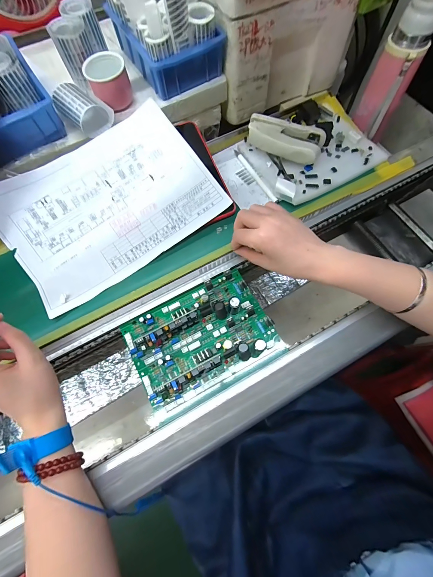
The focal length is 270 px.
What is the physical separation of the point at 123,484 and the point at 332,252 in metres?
0.334

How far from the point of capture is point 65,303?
1.171 feet

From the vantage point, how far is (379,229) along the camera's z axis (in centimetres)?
52.3

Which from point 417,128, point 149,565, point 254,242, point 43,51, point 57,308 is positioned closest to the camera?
point 254,242

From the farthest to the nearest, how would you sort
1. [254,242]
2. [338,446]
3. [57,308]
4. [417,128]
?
1. [417,128]
2. [338,446]
3. [57,308]
4. [254,242]

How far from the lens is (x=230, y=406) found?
0.304m

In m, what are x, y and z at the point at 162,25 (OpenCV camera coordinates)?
(-0.075, -0.366, 0.370)

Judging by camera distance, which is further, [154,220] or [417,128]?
[417,128]

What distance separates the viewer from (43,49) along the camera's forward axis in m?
0.502

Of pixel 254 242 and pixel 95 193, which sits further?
pixel 95 193

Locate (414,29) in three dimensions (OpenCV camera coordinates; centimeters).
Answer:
(29.5, -38.5, 39.6)

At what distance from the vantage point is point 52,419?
0.269m

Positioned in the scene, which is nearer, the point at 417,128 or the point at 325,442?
the point at 325,442

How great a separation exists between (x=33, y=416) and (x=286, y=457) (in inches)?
13.36

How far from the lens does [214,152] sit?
43.9 centimetres

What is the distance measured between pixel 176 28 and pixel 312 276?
395mm

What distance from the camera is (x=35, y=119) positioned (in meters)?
0.387

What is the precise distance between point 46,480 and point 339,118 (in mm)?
626

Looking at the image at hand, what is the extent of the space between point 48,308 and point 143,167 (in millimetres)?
241

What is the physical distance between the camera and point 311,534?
0.347 m

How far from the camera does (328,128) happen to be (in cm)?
43.2

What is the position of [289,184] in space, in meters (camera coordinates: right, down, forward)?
(0.107, -0.152, 0.389)

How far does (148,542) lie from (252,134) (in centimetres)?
122.2
